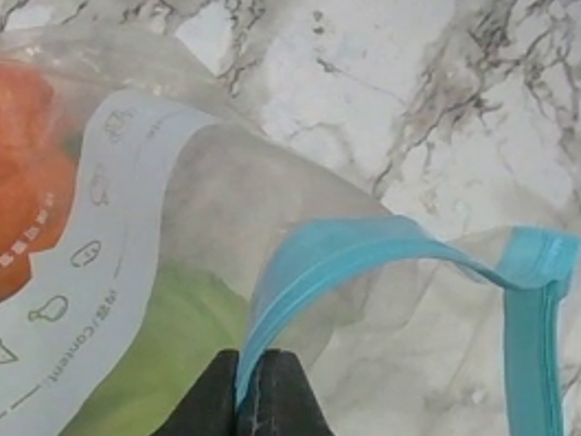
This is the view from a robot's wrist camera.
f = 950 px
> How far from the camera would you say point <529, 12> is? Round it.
45 centimetres.
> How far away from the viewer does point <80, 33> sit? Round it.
38 centimetres.
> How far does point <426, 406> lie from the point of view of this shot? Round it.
37 centimetres.
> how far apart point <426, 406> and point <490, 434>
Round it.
3 centimetres.
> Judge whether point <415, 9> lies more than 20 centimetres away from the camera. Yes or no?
Yes.
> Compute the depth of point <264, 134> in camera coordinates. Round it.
39 centimetres.
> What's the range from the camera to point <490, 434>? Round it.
38 centimetres.
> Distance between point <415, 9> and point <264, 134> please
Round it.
10 centimetres.
